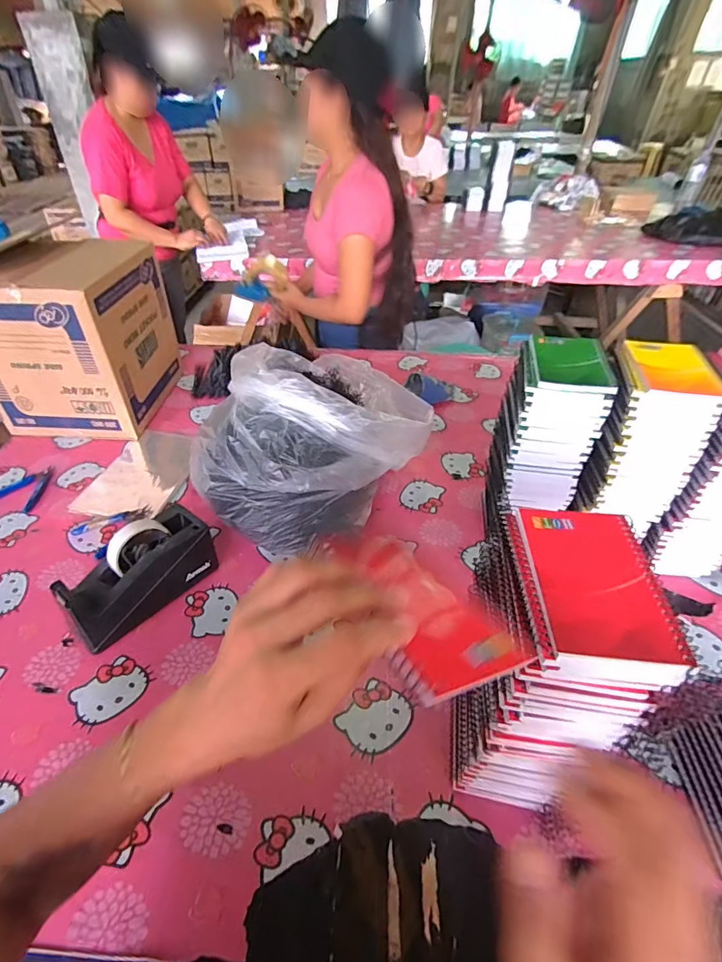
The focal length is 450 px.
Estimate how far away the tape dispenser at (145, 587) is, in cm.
60.3
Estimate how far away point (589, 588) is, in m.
0.31
